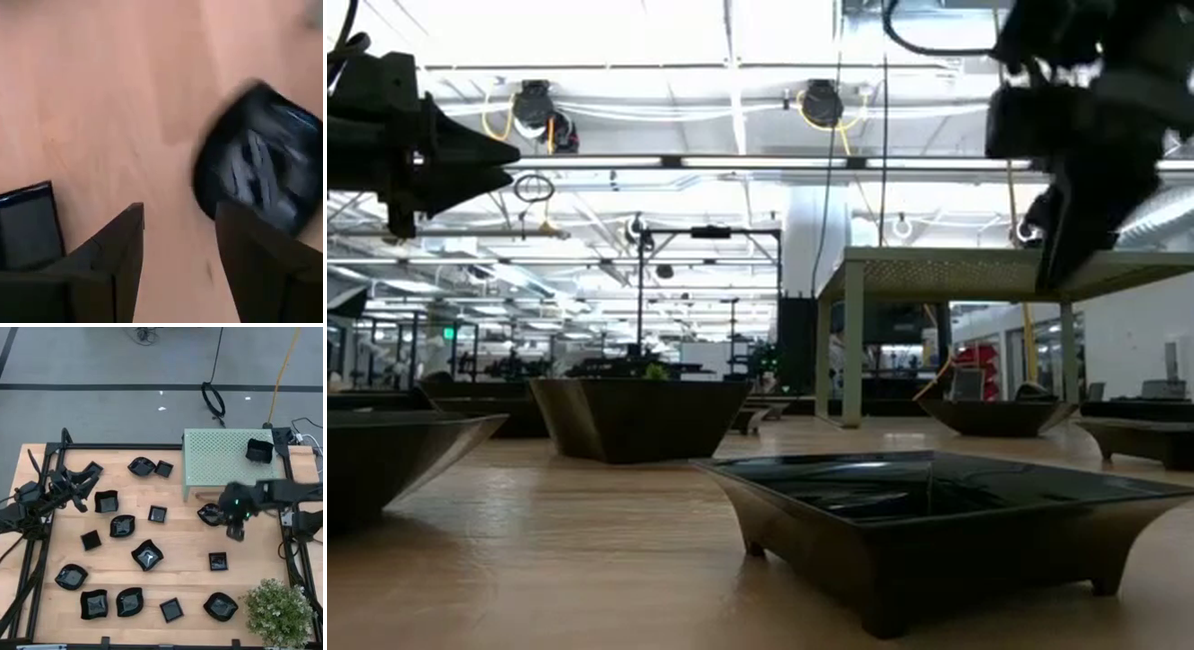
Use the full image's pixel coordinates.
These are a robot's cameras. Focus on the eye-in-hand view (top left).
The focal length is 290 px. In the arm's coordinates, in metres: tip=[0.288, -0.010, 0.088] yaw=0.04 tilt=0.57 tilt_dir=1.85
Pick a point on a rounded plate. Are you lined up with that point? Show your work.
Rounded plate: at (266, 170)
Going straight down, the gripper lands at: (185, 217)
Gap right in the picture ≈ 0.052 m
Gap up in the picture ≈ 0.029 m
Picture right, in the arm's axes = (cos(yaw), sin(yaw)) = (cos(0.04), sin(0.04)) = (0.999, 0.040)
Picture up, in the arm's axes = (-sin(yaw), cos(yaw)) = (-0.040, 0.999)
Move = gap right × picture right + gap up × picture up = 0.052 × (0.999, 0.040) + 0.029 × (-0.040, 0.999) = (0.051, 0.031) m
New position = tip + move = (0.288, -0.010) + (0.051, 0.031) = (0.339, 0.021) m
Length of the move = √(0.051² + 0.031²) = 0.060 m
Lined up (within 0.02 m)? 0.060 ≥ 0.02, so no
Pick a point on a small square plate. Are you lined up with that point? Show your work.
Small square plate: at (22, 227)
Going straight down, the gripper lands at: (185, 217)
Gap right in the picture ≈ -0.116 m
Gap up in the picture ≈ -0.008 m
Picture right, in the arm's axes = (cos(yaw), sin(yaw)) = (cos(0.04), sin(0.04)) = (0.999, 0.040)
Picture up, in the arm's axes = (-sin(yaw), cos(yaw)) = (-0.040, 0.999)
Move = gap right × picture right + gap up × picture up = -0.116 × (0.999, 0.040) + (-0.008) × (-0.040, 0.999) = (-0.116, -0.013) m
New position = tip + move = (0.288, -0.010) + (-0.116, -0.013) = (0.172, -0.023) m
Length of the move = √((-0.116)² + (-0.013)²) = 0.117 m
Lined up (within 0.02 m)? 0.117 ≥ 0.02, so no
